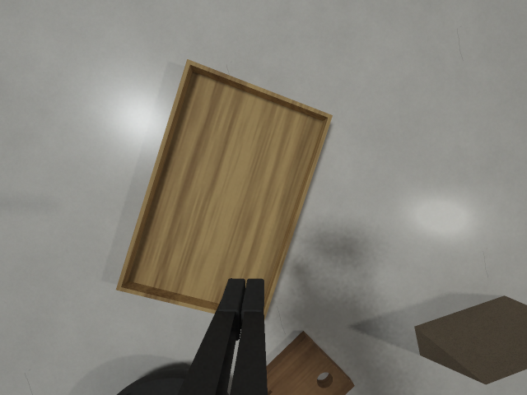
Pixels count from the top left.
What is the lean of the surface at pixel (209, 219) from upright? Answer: approximately 90 deg
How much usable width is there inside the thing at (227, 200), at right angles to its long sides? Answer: approximately 132 millimeters
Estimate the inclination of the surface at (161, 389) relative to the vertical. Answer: approximately 90 deg
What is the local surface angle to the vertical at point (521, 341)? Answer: approximately 0 deg
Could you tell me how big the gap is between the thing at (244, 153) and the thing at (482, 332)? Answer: approximately 175 millimeters
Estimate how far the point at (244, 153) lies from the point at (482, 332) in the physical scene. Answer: approximately 300 millimeters
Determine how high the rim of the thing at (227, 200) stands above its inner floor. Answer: approximately 14 millimeters
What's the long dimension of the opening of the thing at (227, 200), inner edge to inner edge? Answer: approximately 206 millimeters
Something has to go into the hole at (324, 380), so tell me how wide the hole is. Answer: approximately 18 millimeters
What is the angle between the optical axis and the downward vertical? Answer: approximately 8 deg
